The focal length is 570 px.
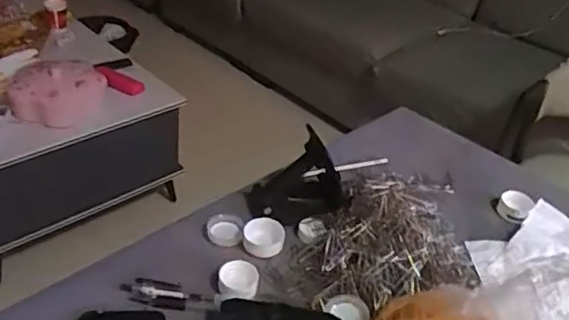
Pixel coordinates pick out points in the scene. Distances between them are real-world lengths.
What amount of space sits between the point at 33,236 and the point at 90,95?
0.376 meters

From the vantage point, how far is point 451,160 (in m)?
0.783

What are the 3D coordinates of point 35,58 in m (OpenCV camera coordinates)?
(-0.665, -0.272, 1.476)

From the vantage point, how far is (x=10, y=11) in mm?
1654

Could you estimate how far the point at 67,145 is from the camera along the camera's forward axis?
130.5cm

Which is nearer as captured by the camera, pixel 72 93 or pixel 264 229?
pixel 264 229

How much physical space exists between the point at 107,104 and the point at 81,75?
0.317 feet

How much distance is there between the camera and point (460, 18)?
216.8 centimetres

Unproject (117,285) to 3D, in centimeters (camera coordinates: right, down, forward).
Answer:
(-16.2, 12.2, 54.6)

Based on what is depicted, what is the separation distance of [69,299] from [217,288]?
139 millimetres

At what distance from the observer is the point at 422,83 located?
1926 millimetres

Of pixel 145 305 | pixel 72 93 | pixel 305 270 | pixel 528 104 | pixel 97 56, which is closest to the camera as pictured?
pixel 145 305

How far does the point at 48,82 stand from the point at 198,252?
35.74 inches

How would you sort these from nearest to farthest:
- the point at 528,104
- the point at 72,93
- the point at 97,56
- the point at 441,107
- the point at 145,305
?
the point at 145,305, the point at 528,104, the point at 72,93, the point at 97,56, the point at 441,107

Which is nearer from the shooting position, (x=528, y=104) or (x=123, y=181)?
(x=528, y=104)

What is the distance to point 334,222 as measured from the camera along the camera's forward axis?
61.1 cm

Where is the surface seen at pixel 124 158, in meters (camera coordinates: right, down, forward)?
(-0.392, -0.004, 1.371)

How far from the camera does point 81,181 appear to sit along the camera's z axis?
1.350 m

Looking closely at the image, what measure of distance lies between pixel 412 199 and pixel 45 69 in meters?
1.028

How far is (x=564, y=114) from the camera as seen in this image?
4.587 ft

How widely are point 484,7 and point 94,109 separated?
147.4 centimetres

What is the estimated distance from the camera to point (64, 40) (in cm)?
166.9

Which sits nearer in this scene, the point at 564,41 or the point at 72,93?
the point at 72,93
